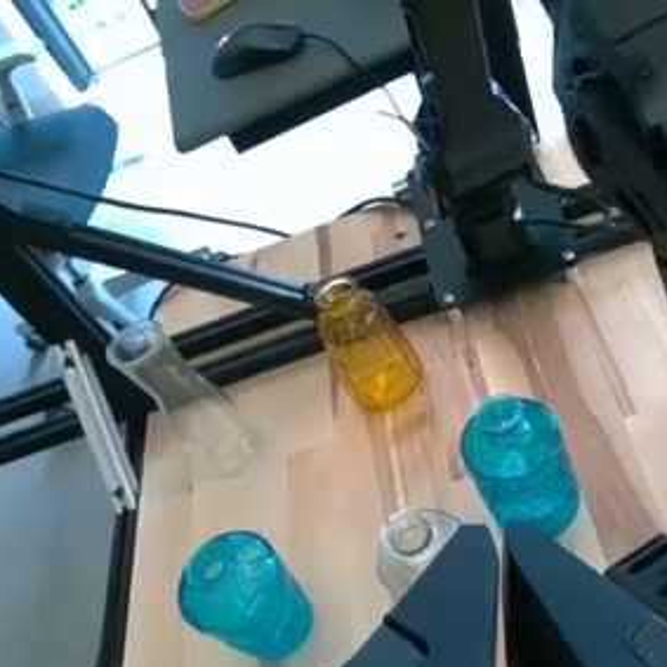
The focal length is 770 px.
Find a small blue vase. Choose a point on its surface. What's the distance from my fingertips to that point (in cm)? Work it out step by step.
Where the fingertips would meet: pixel (496, 554), depth ≈ 10.9 cm
Small blue vase: pixel (514, 456), depth ≈ 46.4 cm
Ahead = object depth - fingertip depth = 46.4 - 10.9 = 35.5 cm
Right of the fingertips ≈ 4.5 cm
Down from the fingertips ≈ 0.1 cm
Total distance = sqrt(ahead^2 + right^2 + down^2) = sqrt(35.5^2 + 4.5^2 + 0.1^2) = 35.8 cm
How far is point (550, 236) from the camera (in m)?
0.660
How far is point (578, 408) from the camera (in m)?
0.575
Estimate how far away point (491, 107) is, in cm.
53.5
